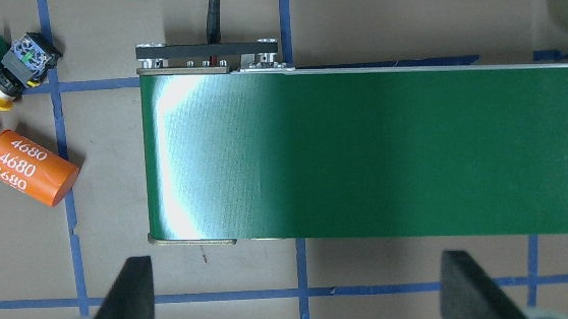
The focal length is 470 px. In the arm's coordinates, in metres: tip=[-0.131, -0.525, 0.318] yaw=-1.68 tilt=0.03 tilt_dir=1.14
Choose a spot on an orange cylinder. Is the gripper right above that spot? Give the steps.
Orange cylinder: at (21, 164)
Where the gripper would land: (281, 132)
Offset right in the image ≈ -0.251 m
Offset up in the image ≈ -0.035 m
Image right, in the arm's axes = (cos(yaw), sin(yaw)) = (cos(-1.68), sin(-1.68)) = (-0.109, -0.994)
Image up, in the arm's axes = (-sin(yaw), cos(yaw)) = (0.994, -0.109)
Move = offset right × image right + offset up × image up = -0.251 × (-0.109, -0.994) + (-0.035) × (0.994, -0.109) = (-0.007, 0.253) m
New position = tip + move = (-0.131, -0.525) + (-0.007, 0.253) = (-0.138, -0.272) m
Distance to move = √((-0.007)² + 0.253²) = 0.253 m
Lined up (within 0.02 m)? 0.253 ≥ 0.02, so no
